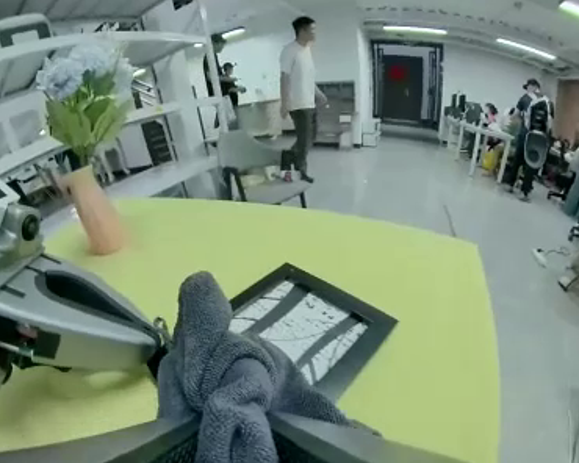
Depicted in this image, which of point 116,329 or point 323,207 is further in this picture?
point 323,207

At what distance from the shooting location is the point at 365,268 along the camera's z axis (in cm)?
24.8

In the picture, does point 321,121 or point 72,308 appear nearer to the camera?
point 72,308

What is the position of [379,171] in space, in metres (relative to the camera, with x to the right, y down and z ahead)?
(1.297, -0.890, 3.517)

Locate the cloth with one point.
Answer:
[229,368]

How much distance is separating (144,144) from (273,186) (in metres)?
3.243

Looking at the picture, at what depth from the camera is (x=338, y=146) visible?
16.117ft

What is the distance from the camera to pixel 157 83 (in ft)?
5.542

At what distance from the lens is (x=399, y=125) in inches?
261.00

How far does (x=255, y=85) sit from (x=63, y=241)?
5309 mm

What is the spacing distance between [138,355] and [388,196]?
2871mm

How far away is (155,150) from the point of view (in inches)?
143.55

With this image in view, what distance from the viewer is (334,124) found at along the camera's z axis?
473.7 centimetres

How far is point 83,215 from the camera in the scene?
26.4 centimetres

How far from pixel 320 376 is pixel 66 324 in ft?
0.512

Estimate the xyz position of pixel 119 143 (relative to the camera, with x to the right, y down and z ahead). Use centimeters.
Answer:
(-283.3, -172.9, 352.6)

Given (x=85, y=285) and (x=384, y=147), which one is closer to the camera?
(x=85, y=285)

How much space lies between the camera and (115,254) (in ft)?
0.967
